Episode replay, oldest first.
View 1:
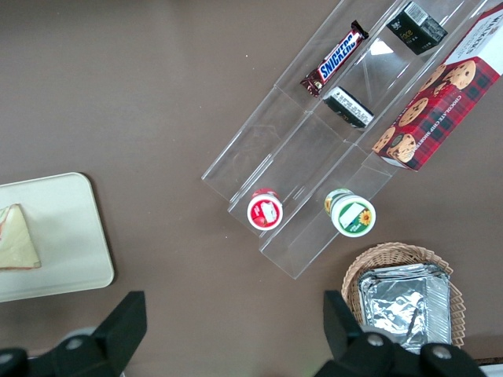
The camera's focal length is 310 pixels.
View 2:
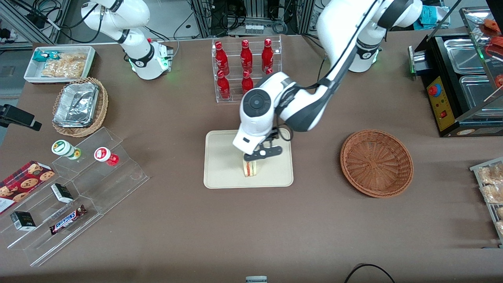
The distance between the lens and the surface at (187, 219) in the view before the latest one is 0.650 metres.
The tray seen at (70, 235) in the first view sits 0.668 metres from the camera.
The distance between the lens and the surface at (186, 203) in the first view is 0.644 metres.
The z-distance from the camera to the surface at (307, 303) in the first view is 0.671 metres.
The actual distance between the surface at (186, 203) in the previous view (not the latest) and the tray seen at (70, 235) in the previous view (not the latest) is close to 0.259 metres.
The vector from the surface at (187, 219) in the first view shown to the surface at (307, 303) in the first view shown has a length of 0.314 metres.
